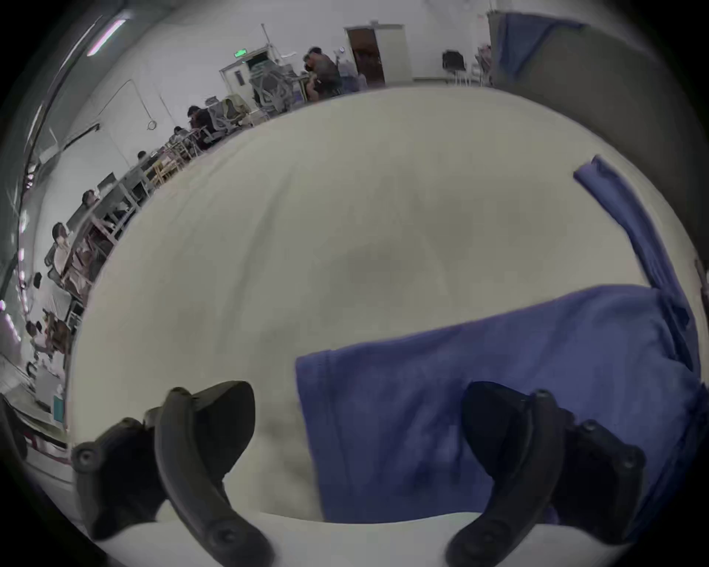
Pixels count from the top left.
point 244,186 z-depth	11in
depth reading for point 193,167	23in
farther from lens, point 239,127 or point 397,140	point 239,127
